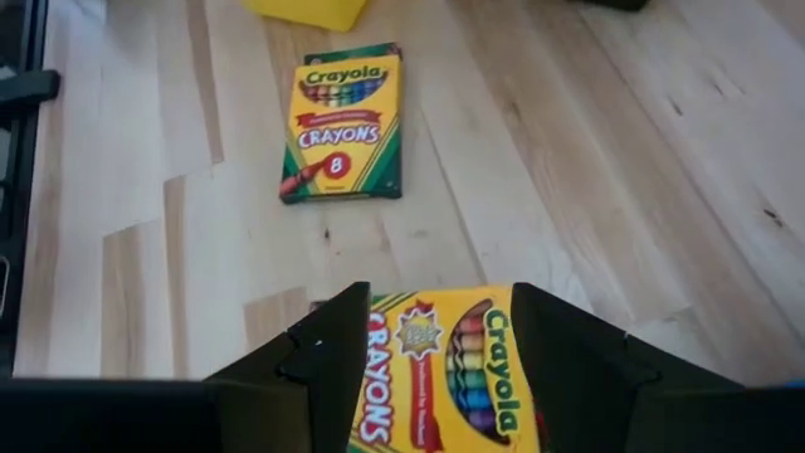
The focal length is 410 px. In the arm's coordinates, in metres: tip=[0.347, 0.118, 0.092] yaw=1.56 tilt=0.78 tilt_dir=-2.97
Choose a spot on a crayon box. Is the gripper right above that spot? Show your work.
Crayon box: at (443, 376)
Where the gripper would land: (455, 338)
Gap right in the image ~ -0.006 m
Gap up in the image ~ -0.016 m
Image right, in the arm's axes = (cos(yaw), sin(yaw)) = (cos(1.56), sin(1.56)) = (0.011, 1.000)
Image up, in the arm's axes = (-sin(yaw), cos(yaw)) = (-1.000, 0.011)
Move = gap right * image right + gap up * image up = -0.006 * (0.011, 1.000) + (-0.016) * (-1.000, 0.011) = (0.016, -0.006) m
Goal = tip + move = (0.347, 0.118) + (0.016, -0.006) = (0.363, 0.112) m
Distance to move = sqrt(0.016**2 + (-0.006)**2) = 0.017 m
Lined up (within 0.02 m)? 0.017 < 0.02, so yes
